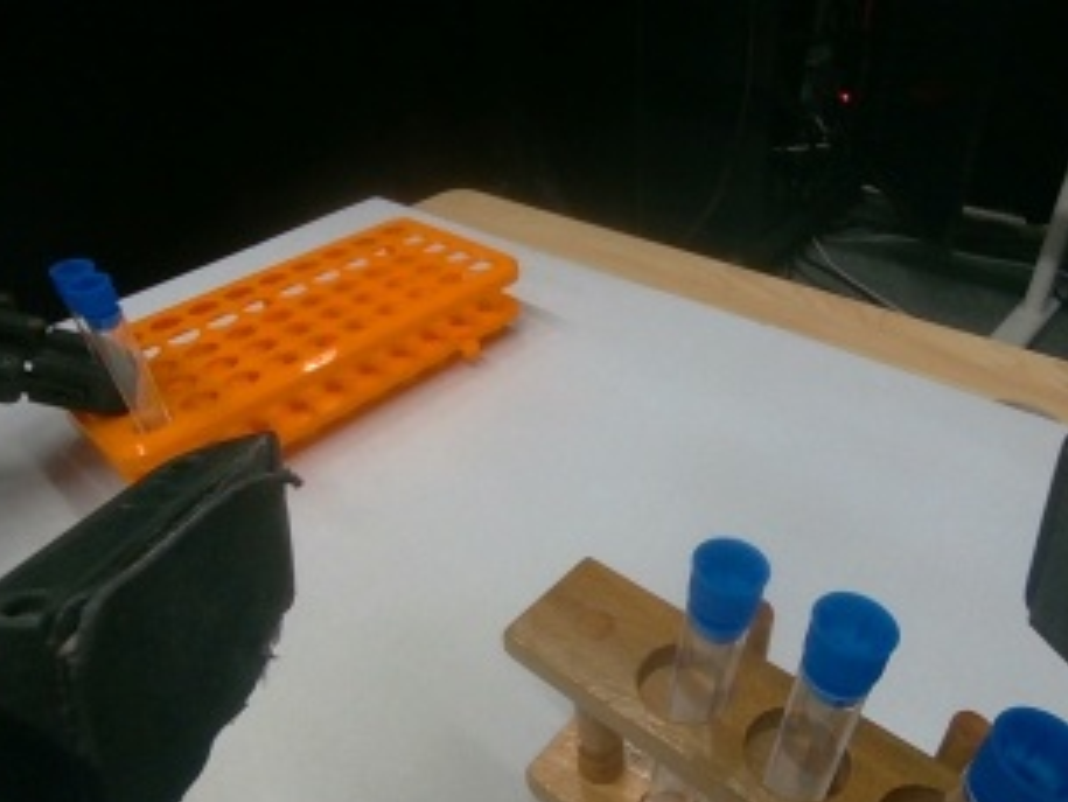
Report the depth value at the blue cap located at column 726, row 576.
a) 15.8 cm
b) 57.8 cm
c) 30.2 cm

a

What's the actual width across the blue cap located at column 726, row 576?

1.4 cm.

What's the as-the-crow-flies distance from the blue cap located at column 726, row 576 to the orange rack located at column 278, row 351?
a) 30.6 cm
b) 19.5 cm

a

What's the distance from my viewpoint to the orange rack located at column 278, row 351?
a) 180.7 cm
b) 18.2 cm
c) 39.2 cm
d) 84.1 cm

c

